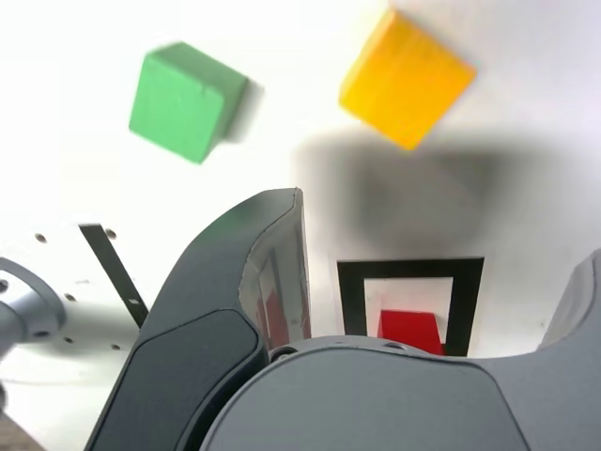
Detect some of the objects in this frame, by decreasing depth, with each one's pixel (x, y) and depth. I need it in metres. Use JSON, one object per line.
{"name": "green cube", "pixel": [187, 101], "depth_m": 0.166}
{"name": "orange cube", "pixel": [403, 81], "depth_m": 0.148}

